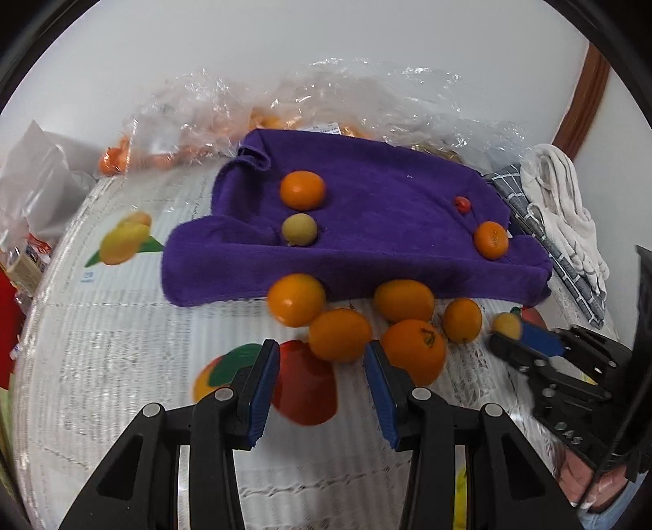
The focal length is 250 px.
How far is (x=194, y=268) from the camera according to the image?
13.8cm

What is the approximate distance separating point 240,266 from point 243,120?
0.213 metres

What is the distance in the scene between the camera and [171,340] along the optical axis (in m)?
0.135

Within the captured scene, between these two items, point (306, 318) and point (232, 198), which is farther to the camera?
point (232, 198)

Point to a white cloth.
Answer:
(562,204)

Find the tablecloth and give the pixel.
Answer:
(122, 367)

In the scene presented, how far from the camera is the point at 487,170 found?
36.4 centimetres

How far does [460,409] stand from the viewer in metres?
0.069

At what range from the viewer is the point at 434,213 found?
0.845 feet

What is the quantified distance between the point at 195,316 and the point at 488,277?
225mm

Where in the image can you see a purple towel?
(367, 245)

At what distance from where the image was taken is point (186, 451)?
10.2 centimetres

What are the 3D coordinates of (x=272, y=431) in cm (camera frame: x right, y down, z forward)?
(-2.7, 8.0, 11.6)

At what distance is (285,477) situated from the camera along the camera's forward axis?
10.1cm

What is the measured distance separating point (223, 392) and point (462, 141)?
390mm

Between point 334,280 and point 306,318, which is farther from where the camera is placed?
point 334,280

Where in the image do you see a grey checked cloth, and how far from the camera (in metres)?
(530,212), 0.287 metres

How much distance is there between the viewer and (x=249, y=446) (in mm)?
63

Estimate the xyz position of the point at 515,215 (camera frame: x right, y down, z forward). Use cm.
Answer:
(31.5, -10.9, 31.1)

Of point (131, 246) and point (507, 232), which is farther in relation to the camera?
point (507, 232)

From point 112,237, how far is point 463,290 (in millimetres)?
317

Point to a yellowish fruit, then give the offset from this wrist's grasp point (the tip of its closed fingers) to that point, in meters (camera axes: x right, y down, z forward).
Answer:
(300, 230), offset (-0.016, -0.072, 0.049)

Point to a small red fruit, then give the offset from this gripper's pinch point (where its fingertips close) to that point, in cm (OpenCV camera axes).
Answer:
(461,204), offset (16.8, -12.9, 12.9)
